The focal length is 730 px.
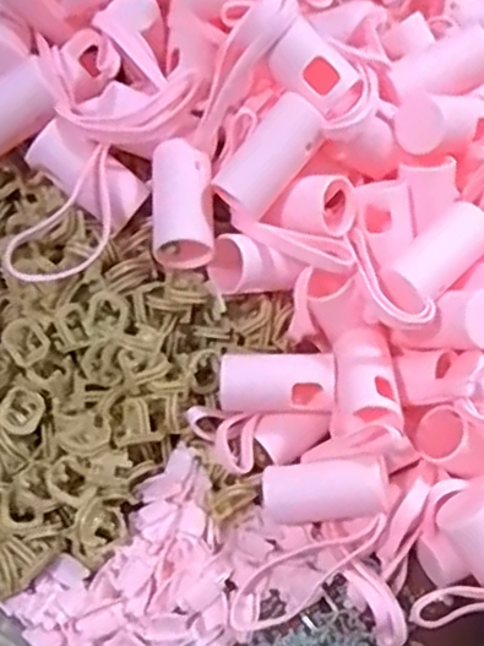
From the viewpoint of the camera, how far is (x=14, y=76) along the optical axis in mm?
393

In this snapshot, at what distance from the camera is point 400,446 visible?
0.37 meters

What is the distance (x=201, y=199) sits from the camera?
1.264ft

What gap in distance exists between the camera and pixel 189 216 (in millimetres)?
380

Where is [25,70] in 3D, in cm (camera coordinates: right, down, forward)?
(-11.0, -12.8, 39.0)

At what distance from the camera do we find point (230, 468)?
39.4 cm

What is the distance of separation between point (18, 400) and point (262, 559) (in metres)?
0.16

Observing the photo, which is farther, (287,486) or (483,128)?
(483,128)

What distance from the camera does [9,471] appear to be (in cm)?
40.5

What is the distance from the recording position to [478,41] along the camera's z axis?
0.43m

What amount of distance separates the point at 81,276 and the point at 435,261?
0.19 meters

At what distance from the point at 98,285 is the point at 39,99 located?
0.10 m

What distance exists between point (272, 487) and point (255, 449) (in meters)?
0.03

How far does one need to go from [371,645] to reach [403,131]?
281mm

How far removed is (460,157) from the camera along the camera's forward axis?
0.43 meters

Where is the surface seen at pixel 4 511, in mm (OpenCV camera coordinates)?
(-125, 101, 384)

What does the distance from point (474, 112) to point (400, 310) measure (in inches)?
5.42

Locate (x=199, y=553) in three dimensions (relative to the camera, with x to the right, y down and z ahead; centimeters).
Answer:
(-2.2, 12.3, 38.0)

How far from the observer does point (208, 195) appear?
39.3 centimetres
